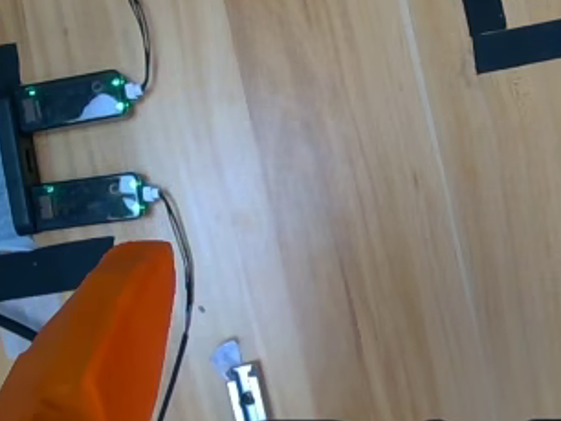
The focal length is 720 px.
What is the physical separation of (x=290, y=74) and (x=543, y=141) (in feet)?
0.445

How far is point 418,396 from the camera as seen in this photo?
0.367m

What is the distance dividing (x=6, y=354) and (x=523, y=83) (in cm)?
30.1

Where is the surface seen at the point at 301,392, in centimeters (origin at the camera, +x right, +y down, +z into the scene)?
(1.1, 9.5, 37.2)

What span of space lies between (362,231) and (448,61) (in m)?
0.099

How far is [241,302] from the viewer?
0.374 metres

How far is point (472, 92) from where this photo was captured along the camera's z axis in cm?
36.5

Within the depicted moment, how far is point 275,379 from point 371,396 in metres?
0.050

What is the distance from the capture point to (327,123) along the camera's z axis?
371 millimetres

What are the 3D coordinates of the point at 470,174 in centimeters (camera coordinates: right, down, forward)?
(9.8, -1.9, 36.5)

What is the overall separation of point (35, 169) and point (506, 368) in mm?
264

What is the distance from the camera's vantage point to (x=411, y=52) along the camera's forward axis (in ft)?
1.206

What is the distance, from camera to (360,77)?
370 millimetres

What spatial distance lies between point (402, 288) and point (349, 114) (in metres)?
0.094

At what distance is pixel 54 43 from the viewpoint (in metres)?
0.381

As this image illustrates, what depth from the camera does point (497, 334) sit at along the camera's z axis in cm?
36.4

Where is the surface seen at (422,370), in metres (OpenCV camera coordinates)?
(0.074, 0.083, 0.367)

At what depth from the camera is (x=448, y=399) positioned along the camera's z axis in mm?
366
